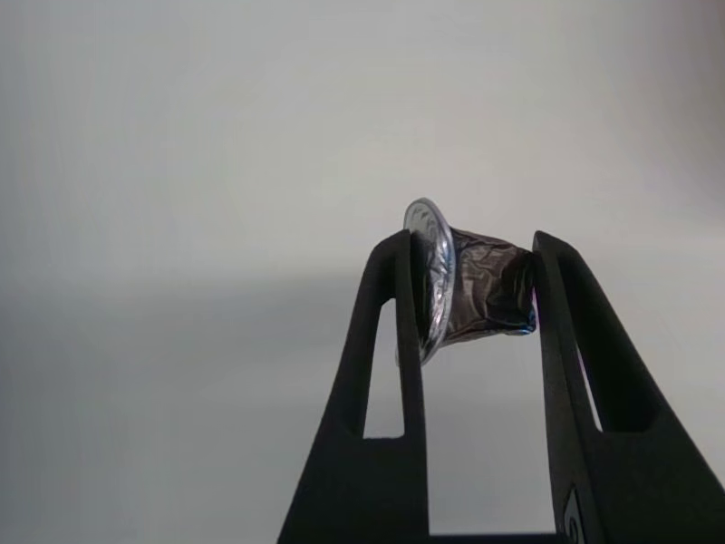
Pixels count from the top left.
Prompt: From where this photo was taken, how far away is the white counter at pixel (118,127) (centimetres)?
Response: Looks like 21.2 cm.

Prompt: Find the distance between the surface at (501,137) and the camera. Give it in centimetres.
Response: Close to 19.8 cm.

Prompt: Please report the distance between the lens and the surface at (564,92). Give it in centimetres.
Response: That's 19.5 cm.

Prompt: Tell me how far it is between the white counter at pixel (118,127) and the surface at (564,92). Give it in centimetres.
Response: approx 15.4 cm

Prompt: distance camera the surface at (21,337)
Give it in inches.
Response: Depth: 8.5 in.

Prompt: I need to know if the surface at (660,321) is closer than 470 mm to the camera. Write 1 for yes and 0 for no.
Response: 1

